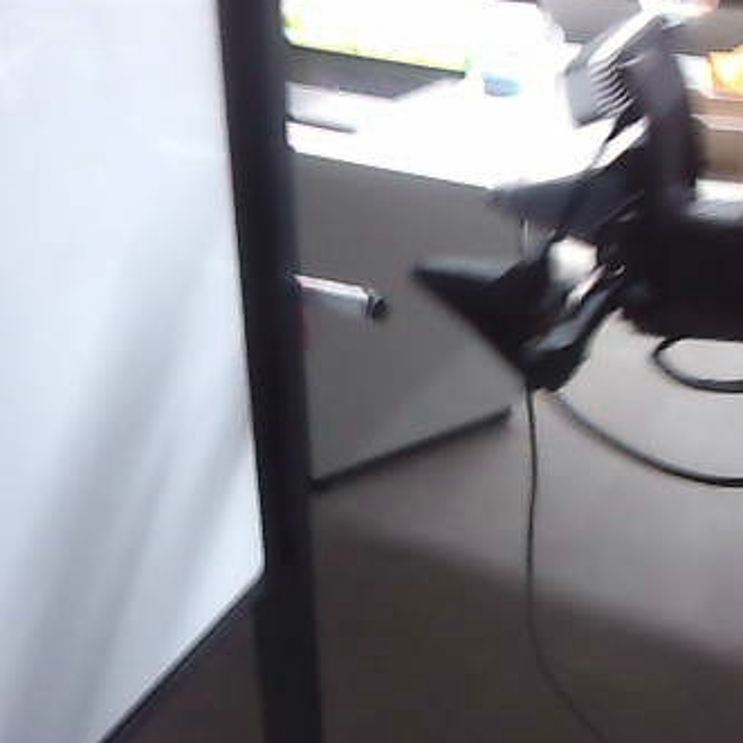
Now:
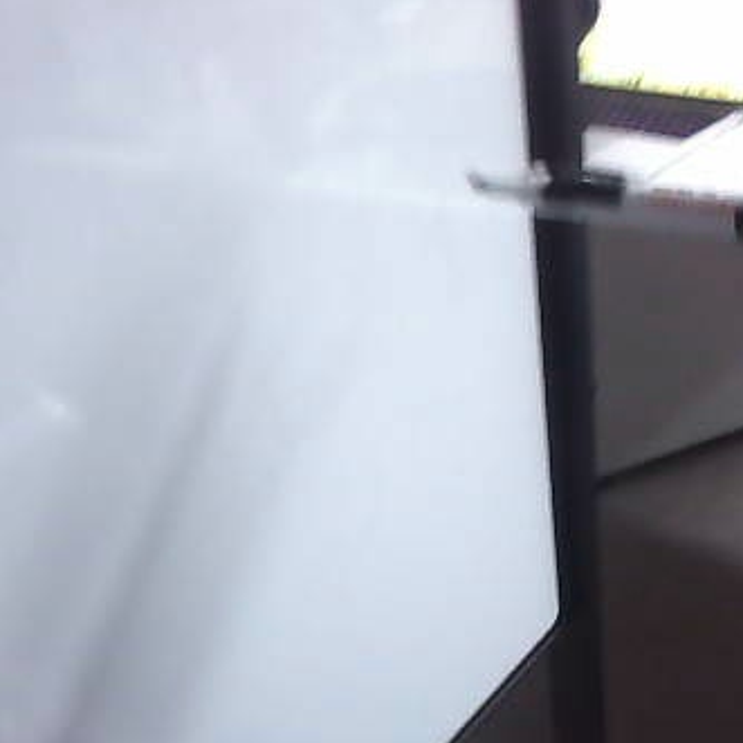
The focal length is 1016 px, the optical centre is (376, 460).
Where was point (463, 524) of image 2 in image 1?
[136, 423]
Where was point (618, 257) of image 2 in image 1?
[333, 240]
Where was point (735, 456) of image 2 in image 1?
[450, 456]
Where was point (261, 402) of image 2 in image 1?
out of view
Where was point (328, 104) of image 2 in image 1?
out of view
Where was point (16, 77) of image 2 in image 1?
out of view
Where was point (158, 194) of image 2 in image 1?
out of view
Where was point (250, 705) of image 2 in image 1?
out of view
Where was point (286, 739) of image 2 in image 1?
out of view
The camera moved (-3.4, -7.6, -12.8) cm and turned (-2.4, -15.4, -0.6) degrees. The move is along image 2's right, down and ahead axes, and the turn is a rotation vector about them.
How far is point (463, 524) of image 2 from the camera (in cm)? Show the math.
Match in image 1: (136, 423)
Lens distortion: small
Corrected for the turn = (136, 423) rotated by (2.4, 15.4, 0.6) degrees = (414, 381)
Disparity in y = 381 - 524 = -143 px
Pixels from centre = 381 - 460 = -79 px
Depth = (focal length * move down - pixels from centre * move ahead) / disparity = (1016 * (-7.6) - (-79) * (-12.8)) / (-143) = (-7721.6 - 1011.2) / (-143) = -8732.8 / (-143) = 61.1 cm
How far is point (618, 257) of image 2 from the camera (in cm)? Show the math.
Match in image 1: (333, 240)
Lens distortion: small
Corrected for the turn = (333, 240) rotated by (2.4, 15.4, 0.6) degrees = (614, 189)
Disparity in y = 189 - 257 = -68 px
Pixels from centre = 189 - 460 = -271 px
Depth = (focal length * move down - pixels from centre * move ahead) / disparity = (1016 * (-7.6) - (-271) * (-12.8)) / (-68) = (-7721.6 - 3468.8) / (-68) = -11190.4 / (-68) = 164.6 cm
